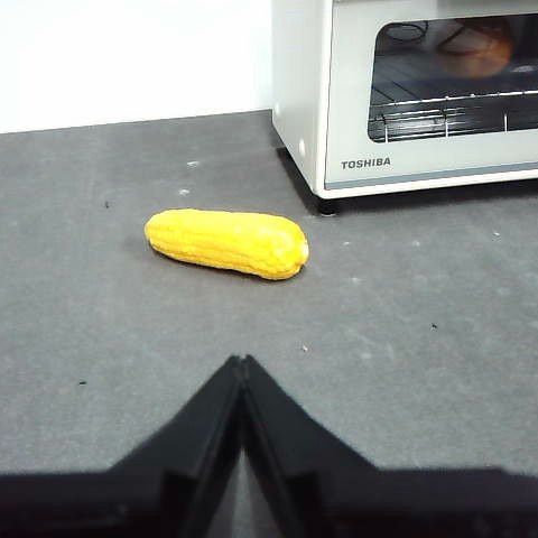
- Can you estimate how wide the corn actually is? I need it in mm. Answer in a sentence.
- From the image, the width of the corn is estimated at 42 millimetres.
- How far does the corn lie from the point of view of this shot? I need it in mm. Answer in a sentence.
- The corn is at a depth of 364 millimetres.
